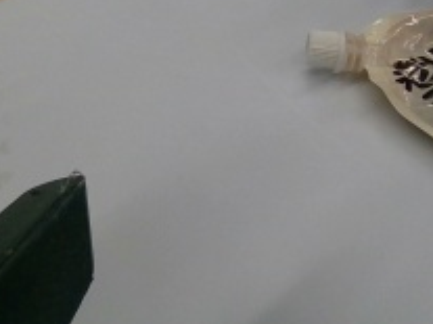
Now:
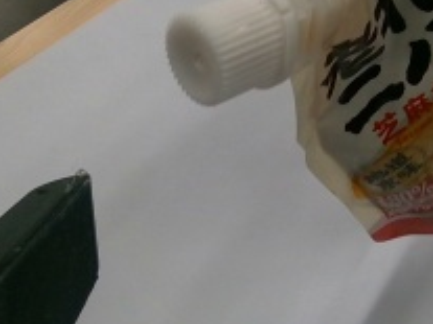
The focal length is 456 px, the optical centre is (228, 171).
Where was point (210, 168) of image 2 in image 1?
[378, 8]
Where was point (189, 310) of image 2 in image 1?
[346, 125]
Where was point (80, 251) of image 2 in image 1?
on the gripper
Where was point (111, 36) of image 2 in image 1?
out of view
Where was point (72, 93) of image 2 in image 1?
out of view
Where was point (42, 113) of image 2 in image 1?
out of view
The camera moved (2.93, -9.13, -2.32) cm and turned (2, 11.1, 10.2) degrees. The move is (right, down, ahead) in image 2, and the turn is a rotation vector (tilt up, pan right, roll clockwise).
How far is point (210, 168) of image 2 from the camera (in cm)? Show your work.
In image 1: (378, 8)
Lens distortion: small
Corrected for the turn = (378, 8) rotated by (-2, -11.1, -10.2) degrees = (256, 16)
Disparity in y = 16 − 168 = -152 px
Pixels from centre = 16 − 171 = -155 px
Depth = (focal length × move down − pixels from centre × move ahead) / disparity = (456 × (-9.13) − (-155) × (-2.32)) / (-152) = (-4163.28 − 359.6) / (-152) = -4522.88 / (-152) = 29.8 cm
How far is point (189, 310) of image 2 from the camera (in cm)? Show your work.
In image 1: (346, 125)
Lens distortion: small
Corrected for the turn = (346, 125) rotated by (-2, -11.1, -10.2) degrees = (247, 130)
Disparity in y = 130 − 310 = -180 px
Pixels from centre = 130 − 171 = -41 px
Depth = (focal length × move down − pixels from centre × move ahead) / disparity = (456 × (-9.13) − (-41) × (-2.32)) / (-180) = (-4163.28 − 95.12) / (-180) = -4258.4 / (-180) = 23.7 cm
